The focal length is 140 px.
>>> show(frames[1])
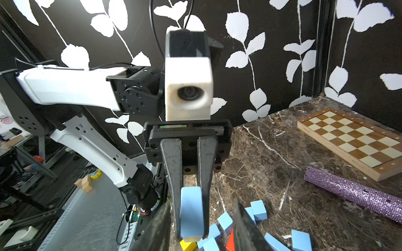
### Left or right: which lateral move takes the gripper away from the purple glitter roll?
Left

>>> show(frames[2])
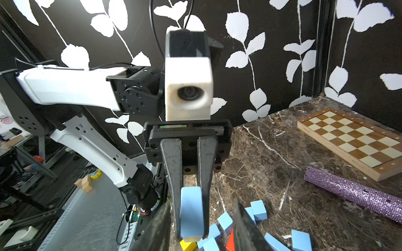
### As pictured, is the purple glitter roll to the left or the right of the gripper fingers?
Right

